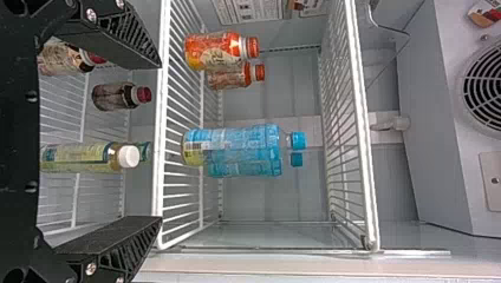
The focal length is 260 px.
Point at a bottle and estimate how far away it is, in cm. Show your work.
Location: (99, 157)
Edge pixels: (90, 144), (90, 171)
Span in the image = 171 − 144 = 27 px
Actual span ≈ 5.0 cm
Distance from the camera = focal length × actual span ÷ span in the image = 260 × 5.0 ÷ 27 = 48.1 cm
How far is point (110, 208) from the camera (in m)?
0.67
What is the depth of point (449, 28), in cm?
47.9
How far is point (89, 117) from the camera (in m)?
0.62
